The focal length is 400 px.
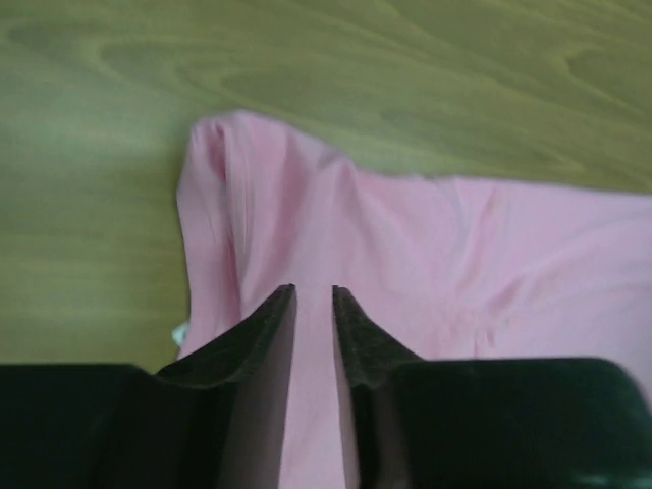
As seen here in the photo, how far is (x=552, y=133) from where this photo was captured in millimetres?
293

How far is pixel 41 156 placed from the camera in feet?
0.611

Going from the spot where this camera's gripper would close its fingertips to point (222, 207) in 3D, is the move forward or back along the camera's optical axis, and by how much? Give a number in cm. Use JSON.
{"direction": "forward", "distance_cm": 6.6}

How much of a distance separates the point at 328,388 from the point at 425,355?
0.073m

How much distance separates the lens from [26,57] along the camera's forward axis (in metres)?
0.177

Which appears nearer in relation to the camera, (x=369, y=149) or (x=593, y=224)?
(x=369, y=149)

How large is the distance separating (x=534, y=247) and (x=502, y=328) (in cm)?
6.7

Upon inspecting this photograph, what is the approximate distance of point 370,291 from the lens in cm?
25.4

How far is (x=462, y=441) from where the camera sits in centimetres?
3.0

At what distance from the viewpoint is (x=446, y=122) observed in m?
0.260

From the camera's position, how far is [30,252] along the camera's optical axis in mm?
192

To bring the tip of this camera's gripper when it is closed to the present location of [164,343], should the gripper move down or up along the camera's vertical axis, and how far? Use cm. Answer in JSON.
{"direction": "down", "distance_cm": 3.6}

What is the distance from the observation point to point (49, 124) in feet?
0.607

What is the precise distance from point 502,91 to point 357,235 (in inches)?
5.71

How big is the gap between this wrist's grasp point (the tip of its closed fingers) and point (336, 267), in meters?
0.094

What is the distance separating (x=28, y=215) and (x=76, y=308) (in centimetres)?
5.1

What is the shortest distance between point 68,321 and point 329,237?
0.478 feet

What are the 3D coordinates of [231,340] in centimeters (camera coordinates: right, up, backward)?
(-2.2, -2.1, -9.2)

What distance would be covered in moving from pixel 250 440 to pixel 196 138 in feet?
0.576

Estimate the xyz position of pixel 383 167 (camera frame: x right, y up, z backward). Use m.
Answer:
(0.034, 0.052, -0.250)

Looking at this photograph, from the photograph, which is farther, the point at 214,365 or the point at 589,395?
the point at 214,365

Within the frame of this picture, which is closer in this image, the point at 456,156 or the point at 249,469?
the point at 249,469

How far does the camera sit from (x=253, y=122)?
0.686 ft

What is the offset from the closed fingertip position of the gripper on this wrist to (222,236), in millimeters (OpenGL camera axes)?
(-53, 24, -70)

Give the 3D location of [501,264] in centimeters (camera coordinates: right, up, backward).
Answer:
(12.8, -1.0, -29.3)

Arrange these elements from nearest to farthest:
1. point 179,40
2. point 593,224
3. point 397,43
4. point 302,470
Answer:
point 179,40, point 397,43, point 302,470, point 593,224

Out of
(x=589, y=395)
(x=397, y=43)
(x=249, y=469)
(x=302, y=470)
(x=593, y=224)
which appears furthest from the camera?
(x=593, y=224)
